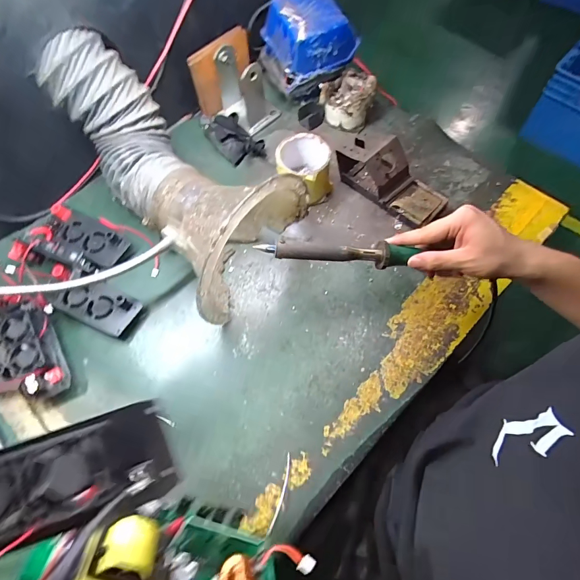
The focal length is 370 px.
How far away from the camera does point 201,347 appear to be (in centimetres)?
50.3

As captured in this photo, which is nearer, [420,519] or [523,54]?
[420,519]

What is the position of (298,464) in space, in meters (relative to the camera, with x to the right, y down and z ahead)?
(0.011, 0.208, 0.438)

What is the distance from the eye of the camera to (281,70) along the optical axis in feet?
2.06

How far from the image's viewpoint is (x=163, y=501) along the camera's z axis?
1.351ft

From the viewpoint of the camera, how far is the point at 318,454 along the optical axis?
1.449ft

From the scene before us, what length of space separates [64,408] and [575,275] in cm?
61.3

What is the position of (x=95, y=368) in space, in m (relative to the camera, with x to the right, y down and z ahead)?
(-0.257, 0.104, 0.486)

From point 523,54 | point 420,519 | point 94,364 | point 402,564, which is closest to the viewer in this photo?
point 420,519

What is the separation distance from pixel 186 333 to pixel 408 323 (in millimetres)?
309

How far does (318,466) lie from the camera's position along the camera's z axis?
17.19 inches

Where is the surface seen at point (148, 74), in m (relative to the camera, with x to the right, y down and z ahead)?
(-0.209, -0.319, 0.543)

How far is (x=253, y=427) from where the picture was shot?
1.505ft

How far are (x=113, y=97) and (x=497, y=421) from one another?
579 mm

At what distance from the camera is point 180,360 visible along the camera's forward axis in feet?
1.62

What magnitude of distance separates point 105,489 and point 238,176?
54.0cm

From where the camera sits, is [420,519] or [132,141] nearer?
[420,519]

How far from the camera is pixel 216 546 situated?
10.68 inches

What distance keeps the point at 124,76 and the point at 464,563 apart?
25.30 inches

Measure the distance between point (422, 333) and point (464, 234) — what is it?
6.47 inches

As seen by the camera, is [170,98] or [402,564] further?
[170,98]

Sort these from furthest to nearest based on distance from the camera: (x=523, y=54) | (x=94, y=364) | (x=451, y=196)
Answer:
(x=523, y=54) → (x=451, y=196) → (x=94, y=364)

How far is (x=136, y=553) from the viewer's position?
0.21 meters
